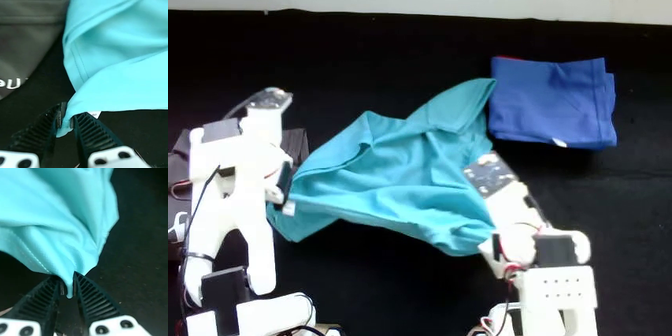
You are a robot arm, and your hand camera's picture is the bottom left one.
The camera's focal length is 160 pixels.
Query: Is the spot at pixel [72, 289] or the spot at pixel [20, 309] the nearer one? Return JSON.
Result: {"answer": "spot at pixel [20, 309]"}
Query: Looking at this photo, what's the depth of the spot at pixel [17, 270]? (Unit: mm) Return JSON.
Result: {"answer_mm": 182}
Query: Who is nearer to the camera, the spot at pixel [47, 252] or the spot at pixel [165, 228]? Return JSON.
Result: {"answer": "spot at pixel [47, 252]"}
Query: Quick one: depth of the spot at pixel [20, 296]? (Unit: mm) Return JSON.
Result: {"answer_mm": 189}
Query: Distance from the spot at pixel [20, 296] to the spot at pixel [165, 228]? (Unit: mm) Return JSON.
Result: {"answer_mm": 193}
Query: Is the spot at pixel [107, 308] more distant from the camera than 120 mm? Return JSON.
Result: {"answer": false}
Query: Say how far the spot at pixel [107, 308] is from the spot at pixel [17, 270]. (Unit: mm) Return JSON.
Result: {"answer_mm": 128}
